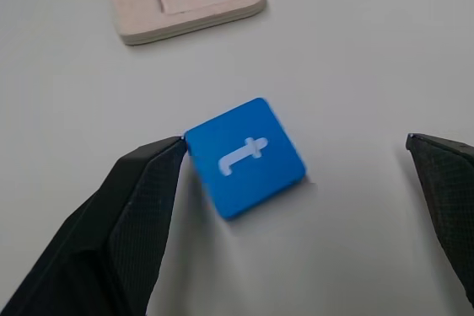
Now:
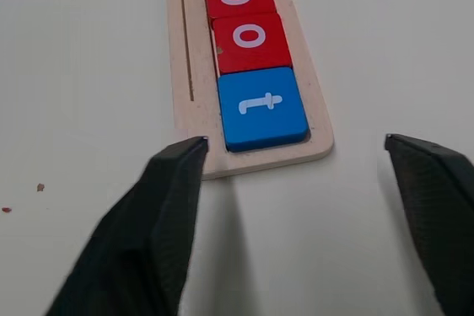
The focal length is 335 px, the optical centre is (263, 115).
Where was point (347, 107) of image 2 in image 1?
out of view
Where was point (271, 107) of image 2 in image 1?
moved
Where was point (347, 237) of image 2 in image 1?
[282, 73]
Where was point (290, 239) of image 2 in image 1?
[230, 81]
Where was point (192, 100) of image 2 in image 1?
out of view
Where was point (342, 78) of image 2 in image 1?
out of view
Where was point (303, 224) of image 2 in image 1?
[241, 68]
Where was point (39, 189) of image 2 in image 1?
out of view
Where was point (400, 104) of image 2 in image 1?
out of view
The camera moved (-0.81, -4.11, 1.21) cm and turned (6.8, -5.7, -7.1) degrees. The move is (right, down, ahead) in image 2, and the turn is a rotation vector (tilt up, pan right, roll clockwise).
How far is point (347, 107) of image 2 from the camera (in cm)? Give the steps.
In image 1: out of view, so can't triangulate
Estimated depth ≈ 14.0 cm
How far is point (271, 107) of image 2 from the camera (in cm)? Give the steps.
In image 1: it moved, so can't triangulate
Estimated depth ≈ 12.6 cm
